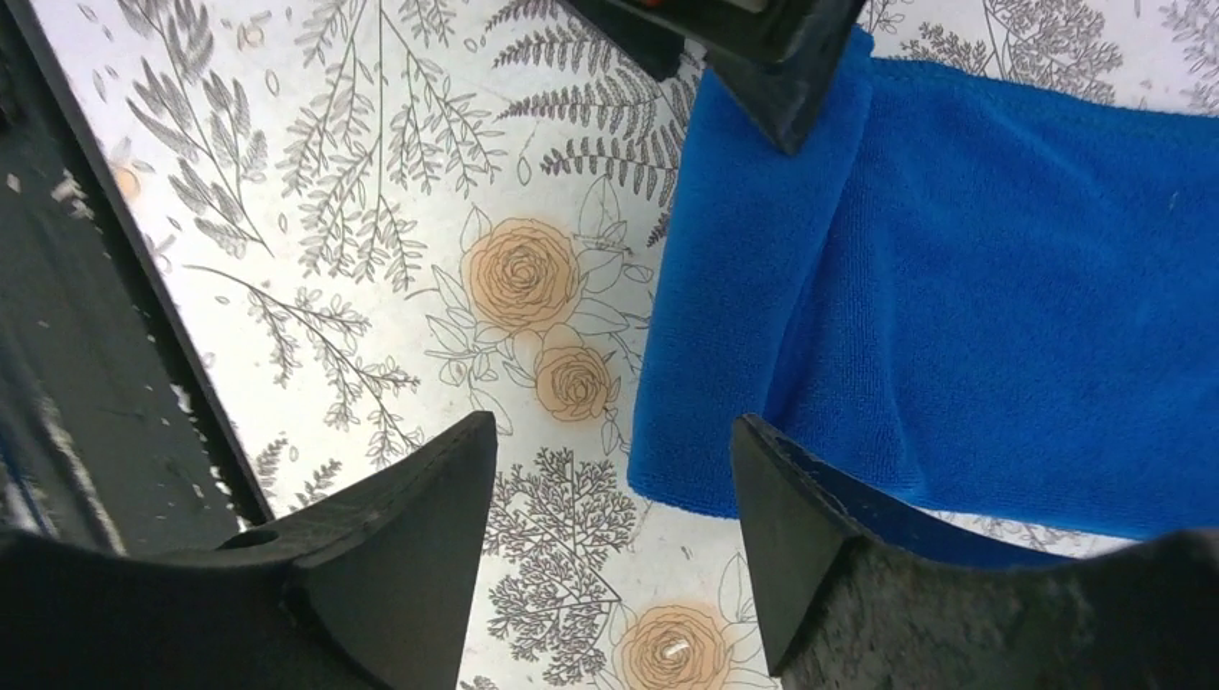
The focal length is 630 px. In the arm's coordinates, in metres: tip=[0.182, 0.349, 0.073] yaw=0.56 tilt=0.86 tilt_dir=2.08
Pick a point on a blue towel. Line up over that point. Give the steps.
Blue towel: at (937, 295)
Where the gripper would land: (602, 396)
Offset right in the picture ≈ 0.114 m
Offset up in the picture ≈ 0.036 m
Picture right, in the arm's axes = (cos(yaw), sin(yaw)) = (cos(0.56), sin(0.56)) = (0.847, 0.531)
Picture up, in the arm's axes = (-sin(yaw), cos(yaw)) = (-0.531, 0.847)
Move = offset right * picture right + offset up * picture up = 0.114 * (0.847, 0.531) + 0.036 * (-0.531, 0.847) = (0.077, 0.091) m
Goal = tip + move = (0.182, 0.349) + (0.077, 0.091) = (0.259, 0.440) m
Distance to move = sqrt(0.077^2 + 0.091^2) = 0.119 m
Lined up to begin with (within 0.02 m)? 0.119 >= 0.02, so no
